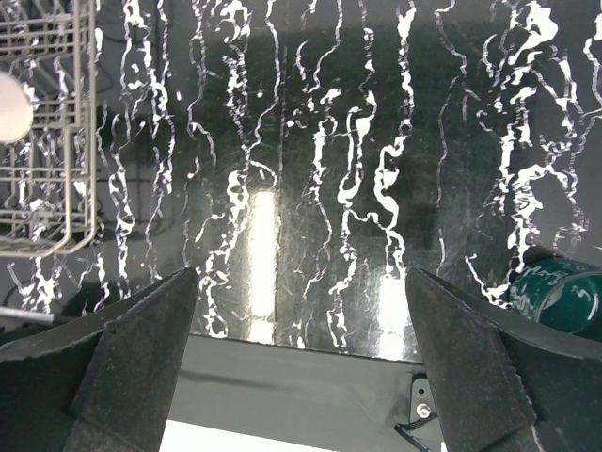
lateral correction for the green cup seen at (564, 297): right
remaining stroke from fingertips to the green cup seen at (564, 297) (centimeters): 9.9
